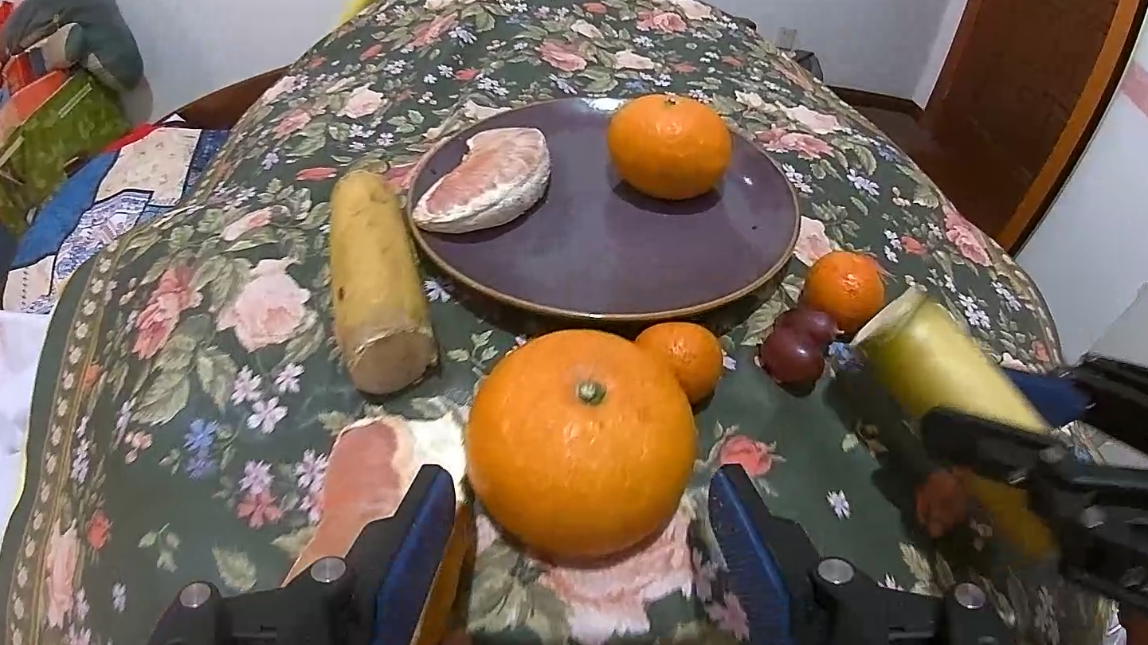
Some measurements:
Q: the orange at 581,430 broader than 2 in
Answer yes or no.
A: yes
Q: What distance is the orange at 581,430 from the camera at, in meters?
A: about 0.119 m
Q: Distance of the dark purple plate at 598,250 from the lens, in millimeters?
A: about 222 mm
